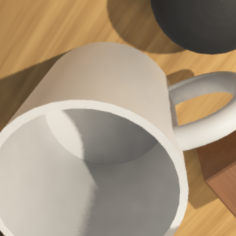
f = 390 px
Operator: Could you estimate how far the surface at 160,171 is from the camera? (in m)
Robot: 0.190 m
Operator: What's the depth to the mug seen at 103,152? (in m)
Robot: 0.225 m
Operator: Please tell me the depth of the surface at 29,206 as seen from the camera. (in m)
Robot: 0.170 m
